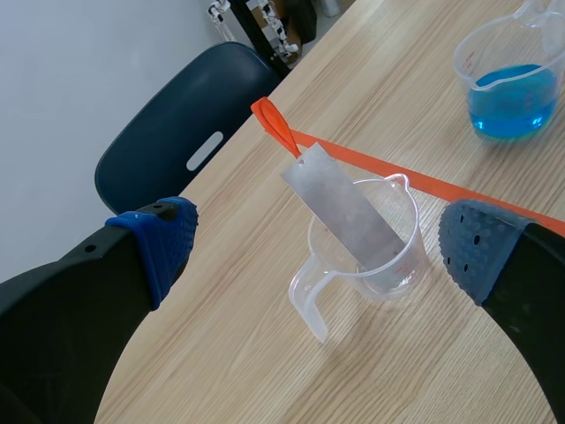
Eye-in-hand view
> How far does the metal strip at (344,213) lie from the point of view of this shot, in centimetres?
31.1 cm
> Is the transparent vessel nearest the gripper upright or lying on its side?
The vessel is standing upright.
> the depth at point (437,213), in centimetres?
34.9 cm
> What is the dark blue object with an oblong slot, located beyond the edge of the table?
A chair
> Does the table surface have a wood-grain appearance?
Yes, the table surface has a wood-grain appearance.
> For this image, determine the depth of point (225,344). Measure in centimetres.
38.7 cm
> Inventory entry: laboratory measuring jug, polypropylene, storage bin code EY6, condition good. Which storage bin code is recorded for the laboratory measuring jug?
The recorded storage bin code is EY6.
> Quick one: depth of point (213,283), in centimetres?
44.8 cm
